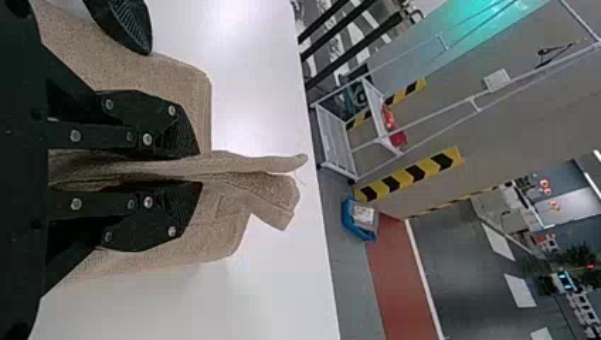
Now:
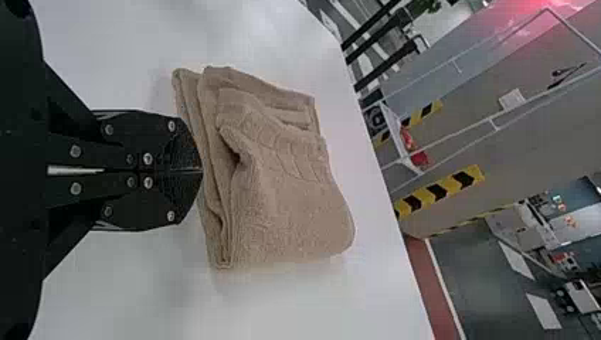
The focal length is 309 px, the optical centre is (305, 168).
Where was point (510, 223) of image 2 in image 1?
[495, 205]
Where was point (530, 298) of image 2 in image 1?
[508, 278]
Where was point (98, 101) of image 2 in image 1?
out of view
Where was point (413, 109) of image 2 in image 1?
[398, 86]
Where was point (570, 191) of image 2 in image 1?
[557, 175]
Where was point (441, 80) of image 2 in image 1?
[428, 56]
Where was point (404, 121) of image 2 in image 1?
[388, 98]
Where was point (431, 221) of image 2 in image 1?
[409, 203]
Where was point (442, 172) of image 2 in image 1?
[422, 153]
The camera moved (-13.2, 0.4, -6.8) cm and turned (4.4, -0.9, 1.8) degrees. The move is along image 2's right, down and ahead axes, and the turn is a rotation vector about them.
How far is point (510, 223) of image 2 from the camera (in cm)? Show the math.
In image 1: (495, 205)
Lens distortion: small
With the camera's turn undone = (495, 205) rotated by (-4.4, 0.9, -1.8) degrees = (505, 224)
Disparity in x = 505 − 510 = -5 px, too small to triangulate
Depth ≈ 580.7 cm
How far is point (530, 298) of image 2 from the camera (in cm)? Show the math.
In image 1: (508, 278)
Lens distortion: small
With the camera's turn undone = (508, 278) rotated by (-4.4, 0.9, -1.8) degrees = (525, 300)
Disparity in x = 525 − 530 = -5 px, too small to triangulate
Depth ≈ 535.6 cm
